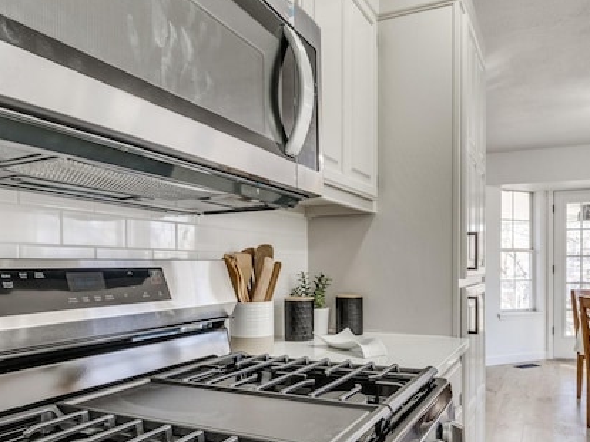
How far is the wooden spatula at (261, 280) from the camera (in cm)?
144.5
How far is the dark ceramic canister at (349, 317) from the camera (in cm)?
185.4
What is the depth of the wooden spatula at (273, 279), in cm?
148.0
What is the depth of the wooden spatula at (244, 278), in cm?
142.6
